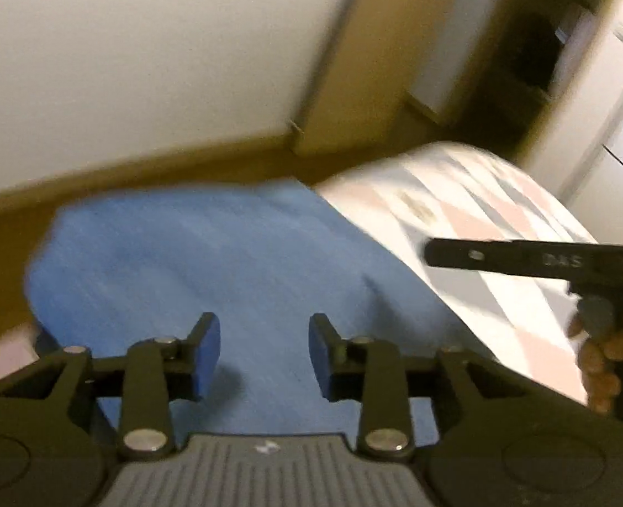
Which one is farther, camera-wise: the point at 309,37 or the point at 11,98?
The point at 309,37

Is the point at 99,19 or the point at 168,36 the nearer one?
The point at 99,19

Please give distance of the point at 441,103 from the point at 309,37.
About 2.081 metres

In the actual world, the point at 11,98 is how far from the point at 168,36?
About 0.518 metres

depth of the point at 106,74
About 1.018 metres

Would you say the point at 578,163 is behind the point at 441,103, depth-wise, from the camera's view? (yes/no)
No

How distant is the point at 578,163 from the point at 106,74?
About 2.054 metres

